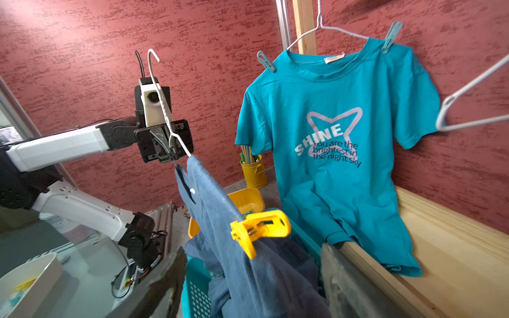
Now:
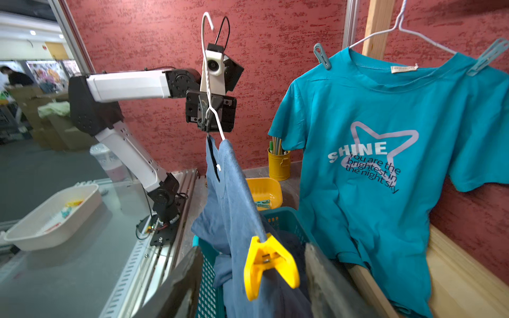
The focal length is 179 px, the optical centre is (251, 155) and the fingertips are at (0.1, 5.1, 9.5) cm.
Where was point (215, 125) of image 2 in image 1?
[180, 150]
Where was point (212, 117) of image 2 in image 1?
[175, 144]
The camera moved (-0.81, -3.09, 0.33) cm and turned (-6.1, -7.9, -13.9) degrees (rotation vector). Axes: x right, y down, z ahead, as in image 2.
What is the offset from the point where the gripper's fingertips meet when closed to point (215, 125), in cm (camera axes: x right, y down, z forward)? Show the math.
In image 1: (180, 150)
Lens distortion: small, but non-square pixels can throw off triangulation
Depth by eye ≈ 33.1 cm
Right of the camera ≈ -6.7 cm
Down from the camera ≈ -5.2 cm
From the fingertips = (right, down, depth) - fingertips = (-6.7, -5.2, 33.1) - (0.1, 5.1, 9.5) = (-6.8, -10.3, 23.6) cm
Between the fingers? no
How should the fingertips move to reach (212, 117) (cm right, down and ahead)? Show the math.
In image 1: (175, 144)
Lens distortion: small, but non-square pixels can throw off triangulation
Depth by eye ≈ 31.9 cm
Right of the camera ≈ -6.9 cm
Down from the camera ≈ -6.3 cm
From the fingertips = (right, down, depth) - fingertips = (-6.9, -6.3, 31.9) - (0.1, 5.1, 9.5) = (-7.0, -11.4, 22.4) cm
Between the fingers? no
